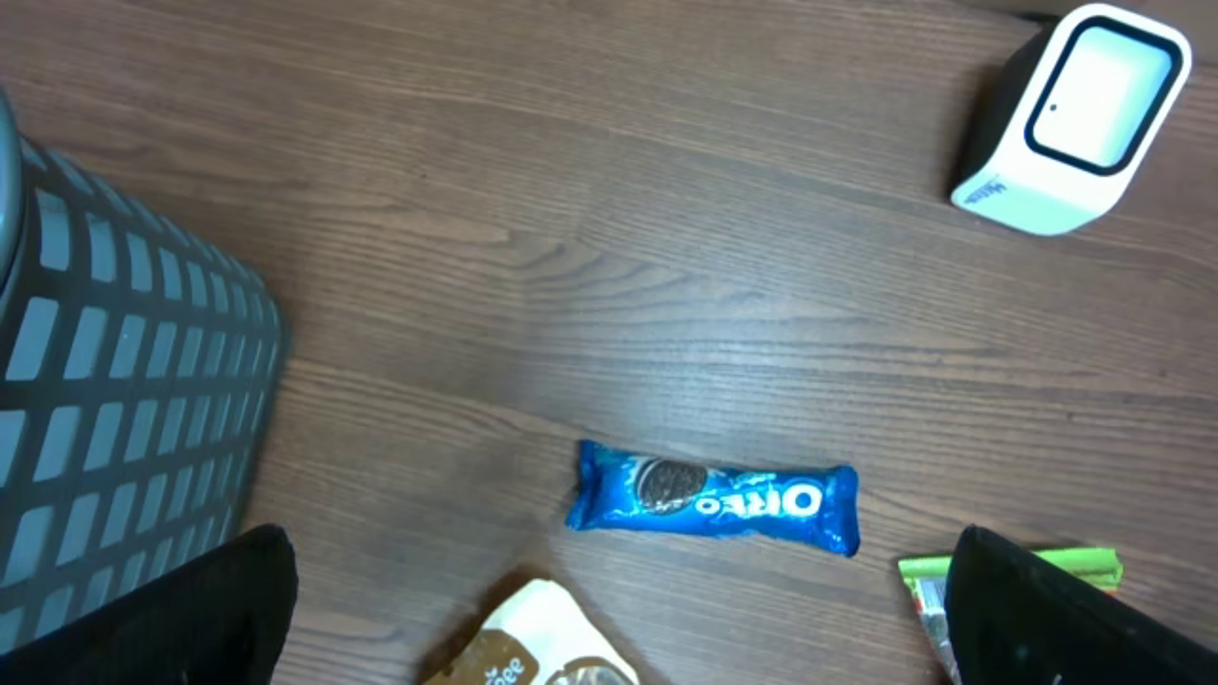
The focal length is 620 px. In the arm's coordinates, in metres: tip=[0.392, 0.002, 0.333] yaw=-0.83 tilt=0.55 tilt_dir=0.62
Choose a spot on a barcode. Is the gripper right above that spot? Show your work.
Barcode: at (933, 587)
Where the gripper would land: (575, 434)
Gap right in the image ~ 0.048 m
Gap up in the image ~ -0.003 m
Image right, in the arm's axes = (cos(yaw), sin(yaw)) = (cos(-0.83), sin(-0.83)) = (0.675, -0.738)
Image up, in the arm's axes = (-sin(yaw), cos(yaw)) = (0.738, 0.675)
Move = gap right * image right + gap up * image up = 0.048 * (0.675, -0.738) + (-0.003) * (0.738, 0.675) = (0.030, -0.037) m
Goal = tip + move = (0.392, 0.002) + (0.030, -0.037) = (0.422, -0.035) m
Distance to move = sqrt(0.030**2 + (-0.037)**2) = 0.048 m
Lined up (within 0.02 m)? 0.048 >= 0.02, so no
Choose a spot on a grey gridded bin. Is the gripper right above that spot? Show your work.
Grey gridded bin: at (141, 322)
Where the gripper would land: (575, 434)
Gap right in the image ~ -0.172 m
Gap up in the image ~ 0.053 m
Image right, in the arm's axes = (cos(yaw), sin(yaw)) = (cos(-0.83), sin(-0.83)) = (0.675, -0.738)
Image up, in the arm's axes = (-sin(yaw), cos(yaw)) = (0.738, 0.675)
Move = gap right * image right + gap up * image up = -0.172 * (0.675, -0.738) + 0.053 * (0.738, 0.675) = (-0.077, 0.163) m
Goal = tip + move = (0.392, 0.002) + (-0.077, 0.163) = (0.315, 0.165) m
Distance to move = sqrt((-0.077)**2 + 0.163**2) = 0.180 m
Lined up (within 0.02 m)? 0.180 >= 0.02, so no
